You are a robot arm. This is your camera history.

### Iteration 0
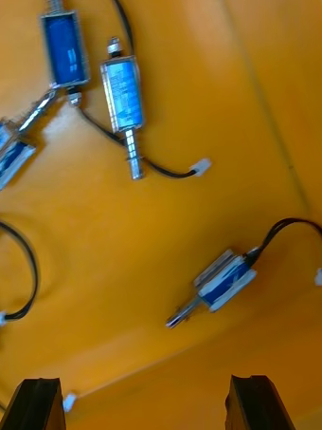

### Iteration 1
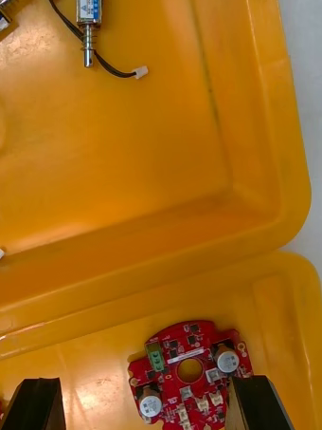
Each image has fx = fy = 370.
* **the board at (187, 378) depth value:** 0.283 m
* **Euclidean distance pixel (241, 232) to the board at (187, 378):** 0.147 m
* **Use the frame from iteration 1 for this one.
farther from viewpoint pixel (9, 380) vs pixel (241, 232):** Pixel (9, 380)
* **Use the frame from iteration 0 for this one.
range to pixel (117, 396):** 0.199 m
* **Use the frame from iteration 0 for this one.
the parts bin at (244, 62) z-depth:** 0.173 m
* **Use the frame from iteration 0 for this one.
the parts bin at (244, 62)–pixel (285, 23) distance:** 0.042 m
